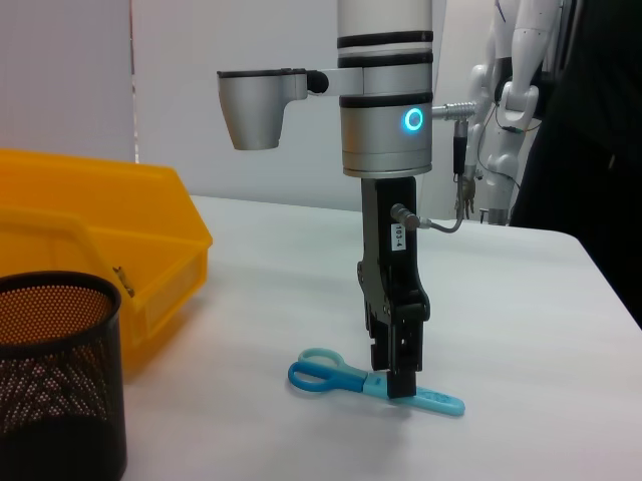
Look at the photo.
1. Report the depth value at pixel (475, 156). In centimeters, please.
230.5cm
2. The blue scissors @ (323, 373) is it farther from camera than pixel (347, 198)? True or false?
false
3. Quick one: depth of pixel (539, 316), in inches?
22.2in
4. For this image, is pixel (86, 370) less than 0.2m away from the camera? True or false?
false
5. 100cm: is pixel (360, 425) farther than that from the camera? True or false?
false
